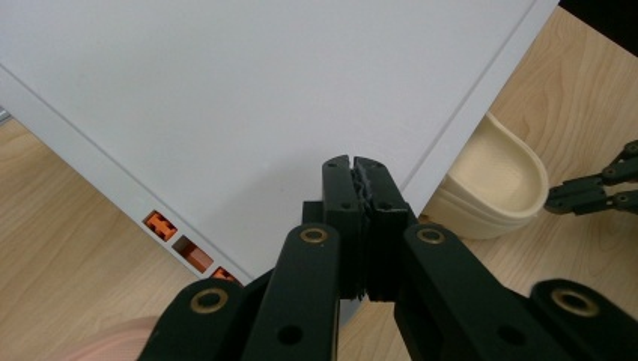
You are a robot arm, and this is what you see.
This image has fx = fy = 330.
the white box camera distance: 11.6cm
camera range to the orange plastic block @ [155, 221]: 9.9cm
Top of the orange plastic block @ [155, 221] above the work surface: 17.1cm
